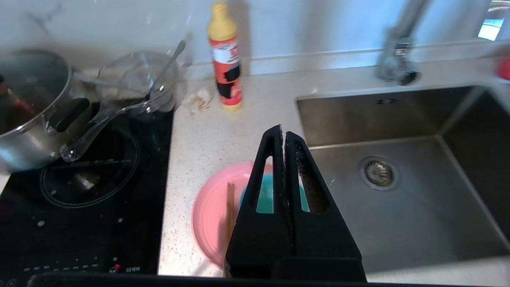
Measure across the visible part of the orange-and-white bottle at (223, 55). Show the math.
Actual size ≈ 5.0 cm
Endpoints: (213, 57), (238, 54)
Size in pixels = √((238 − 213)² + (57 − 54)²) = 25 px
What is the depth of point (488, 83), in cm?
67.2
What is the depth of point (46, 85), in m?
0.545
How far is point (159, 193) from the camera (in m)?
0.520
